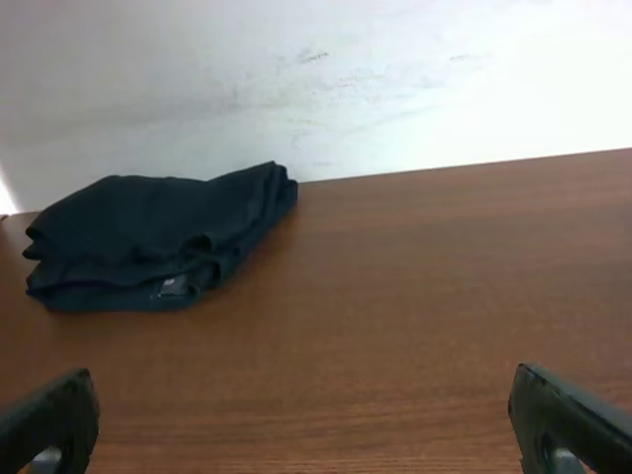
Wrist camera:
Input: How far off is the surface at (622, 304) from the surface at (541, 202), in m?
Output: Just about 0.182 metres.
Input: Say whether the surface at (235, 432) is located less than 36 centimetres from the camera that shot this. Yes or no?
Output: Yes.
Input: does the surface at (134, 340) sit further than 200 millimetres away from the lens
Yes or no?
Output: Yes.
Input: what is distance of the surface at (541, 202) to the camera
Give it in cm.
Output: Close to 49.4 centimetres.
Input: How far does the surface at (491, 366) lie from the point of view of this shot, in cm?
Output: 30.5 centimetres from the camera.
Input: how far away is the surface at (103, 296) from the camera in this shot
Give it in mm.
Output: 421 millimetres from the camera.
